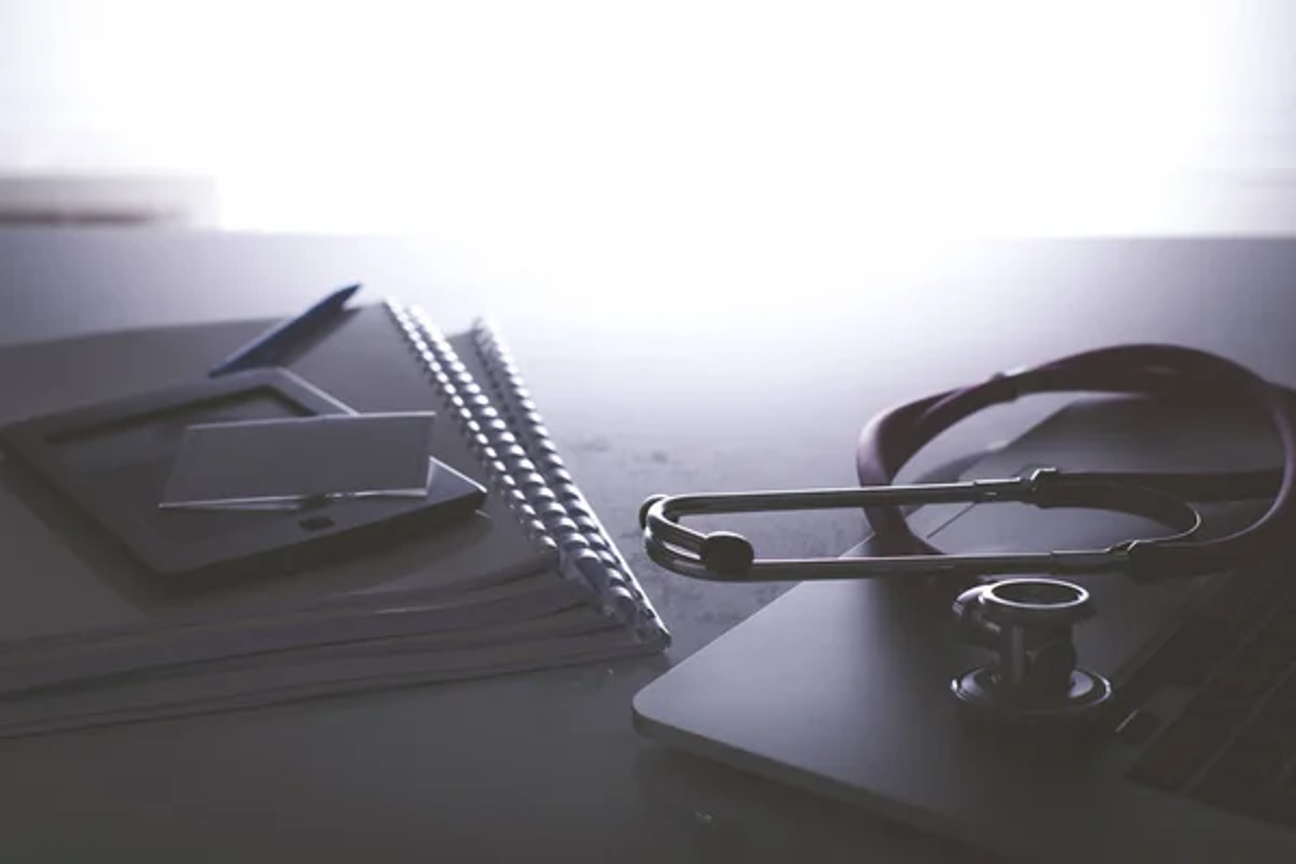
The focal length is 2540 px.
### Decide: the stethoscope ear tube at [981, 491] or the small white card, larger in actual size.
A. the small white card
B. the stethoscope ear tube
B.

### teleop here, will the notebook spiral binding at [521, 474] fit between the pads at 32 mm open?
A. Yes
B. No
A.

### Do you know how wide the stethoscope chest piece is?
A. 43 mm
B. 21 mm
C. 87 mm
A.

